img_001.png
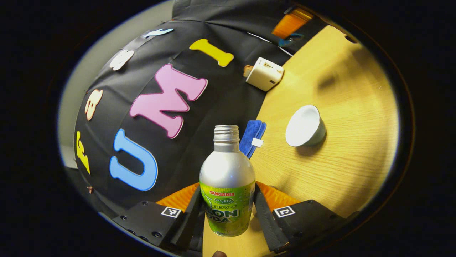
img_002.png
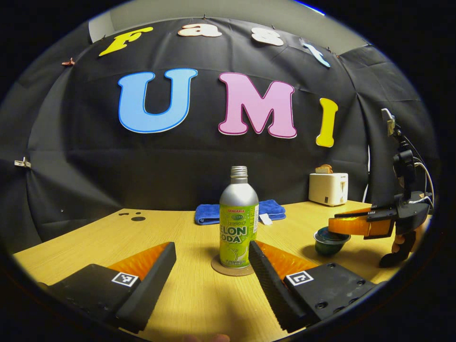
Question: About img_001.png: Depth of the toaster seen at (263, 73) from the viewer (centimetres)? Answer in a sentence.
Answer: The depth is 44.5 centimeters.

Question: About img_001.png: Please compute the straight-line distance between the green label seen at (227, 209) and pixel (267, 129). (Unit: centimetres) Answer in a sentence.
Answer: The distance is about 35.8 centimeters.

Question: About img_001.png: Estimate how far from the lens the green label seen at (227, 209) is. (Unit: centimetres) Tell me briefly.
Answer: 8.9 centimeters or so.

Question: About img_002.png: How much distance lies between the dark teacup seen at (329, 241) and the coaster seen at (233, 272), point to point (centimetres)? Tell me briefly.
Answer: Roughly 16.2 centimeters in a straight line.

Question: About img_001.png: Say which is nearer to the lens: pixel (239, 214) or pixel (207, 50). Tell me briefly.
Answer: Closer: pixel (239, 214)

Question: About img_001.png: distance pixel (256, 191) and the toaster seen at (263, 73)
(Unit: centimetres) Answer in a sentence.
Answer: It's about 51.9 centimeters.

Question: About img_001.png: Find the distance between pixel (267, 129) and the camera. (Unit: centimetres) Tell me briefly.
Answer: Roughly 40.2 centimeters.

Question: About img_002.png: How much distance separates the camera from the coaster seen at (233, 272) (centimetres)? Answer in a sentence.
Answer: Its depth is about 17.7 centimeters.

